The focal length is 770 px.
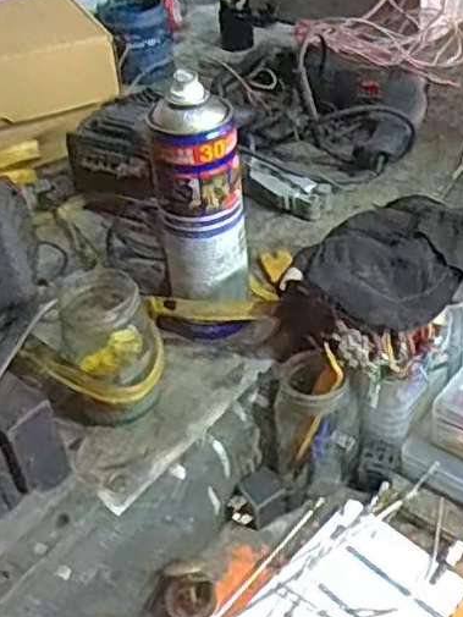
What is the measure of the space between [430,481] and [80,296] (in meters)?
0.301

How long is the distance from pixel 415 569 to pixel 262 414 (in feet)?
0.520

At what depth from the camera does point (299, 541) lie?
0.596 m

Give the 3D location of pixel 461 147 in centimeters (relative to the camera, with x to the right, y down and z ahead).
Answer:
(27.2, -19.1, 87.1)

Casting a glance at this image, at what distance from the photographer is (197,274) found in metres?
0.611

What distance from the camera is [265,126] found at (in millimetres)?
927

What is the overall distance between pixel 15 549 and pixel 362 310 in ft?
0.895

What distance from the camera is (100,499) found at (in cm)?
54.5

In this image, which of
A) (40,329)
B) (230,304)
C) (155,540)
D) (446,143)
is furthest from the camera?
(446,143)

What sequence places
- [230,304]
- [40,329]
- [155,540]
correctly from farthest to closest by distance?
[40,329], [230,304], [155,540]

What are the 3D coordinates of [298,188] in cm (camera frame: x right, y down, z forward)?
(7.0, -12.5, 78.5)

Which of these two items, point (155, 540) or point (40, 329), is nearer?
point (155, 540)

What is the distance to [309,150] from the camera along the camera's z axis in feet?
2.975

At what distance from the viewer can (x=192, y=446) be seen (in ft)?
1.899

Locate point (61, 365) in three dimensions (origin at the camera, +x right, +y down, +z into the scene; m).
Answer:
(-0.116, 0.038, 0.562)

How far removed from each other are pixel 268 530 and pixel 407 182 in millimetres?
420

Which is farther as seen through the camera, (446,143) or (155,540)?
(446,143)

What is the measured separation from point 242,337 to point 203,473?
0.420 feet

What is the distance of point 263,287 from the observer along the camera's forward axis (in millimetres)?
706

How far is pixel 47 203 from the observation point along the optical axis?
2.659 feet

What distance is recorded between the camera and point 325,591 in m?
0.555

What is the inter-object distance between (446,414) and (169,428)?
0.700 ft
